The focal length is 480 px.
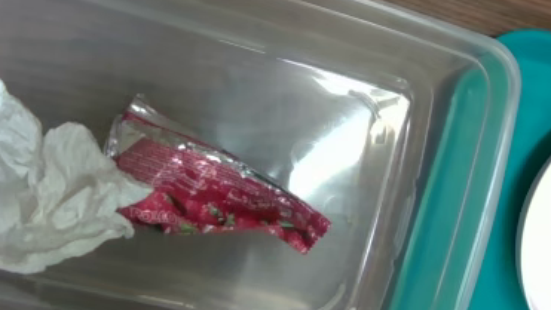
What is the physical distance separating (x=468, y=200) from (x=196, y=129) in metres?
0.159

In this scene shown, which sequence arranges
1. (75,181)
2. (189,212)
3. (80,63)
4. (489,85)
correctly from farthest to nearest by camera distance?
(80,63)
(189,212)
(75,181)
(489,85)

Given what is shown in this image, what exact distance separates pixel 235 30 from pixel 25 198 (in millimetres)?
148

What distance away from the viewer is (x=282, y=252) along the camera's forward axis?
0.978ft

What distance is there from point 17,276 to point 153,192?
10.7 cm

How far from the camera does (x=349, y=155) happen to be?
0.299 m

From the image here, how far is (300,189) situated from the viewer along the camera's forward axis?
0.977ft

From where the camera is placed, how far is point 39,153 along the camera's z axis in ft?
0.817

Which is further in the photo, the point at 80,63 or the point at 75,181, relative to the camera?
the point at 80,63

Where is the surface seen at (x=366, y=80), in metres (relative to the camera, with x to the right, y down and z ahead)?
(0.056, -0.045, 0.299)

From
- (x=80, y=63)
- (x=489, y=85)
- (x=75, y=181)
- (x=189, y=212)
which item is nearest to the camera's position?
(x=489, y=85)

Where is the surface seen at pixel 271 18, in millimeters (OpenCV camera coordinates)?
(-2, -77, 282)

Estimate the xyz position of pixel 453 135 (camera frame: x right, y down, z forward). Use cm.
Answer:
(10.8, -1.1, 29.1)

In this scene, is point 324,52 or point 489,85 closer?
point 489,85

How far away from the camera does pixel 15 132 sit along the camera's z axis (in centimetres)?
25.6

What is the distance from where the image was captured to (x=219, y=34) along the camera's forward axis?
28.8 cm

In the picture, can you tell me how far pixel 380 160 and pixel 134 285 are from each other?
170 millimetres

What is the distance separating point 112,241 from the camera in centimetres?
28.9

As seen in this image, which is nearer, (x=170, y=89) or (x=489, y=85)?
(x=489, y=85)

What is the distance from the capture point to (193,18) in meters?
0.285

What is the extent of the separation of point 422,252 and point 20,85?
0.258 metres

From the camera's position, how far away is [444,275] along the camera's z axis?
20.8cm

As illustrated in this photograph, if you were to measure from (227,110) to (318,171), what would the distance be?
0.217 ft
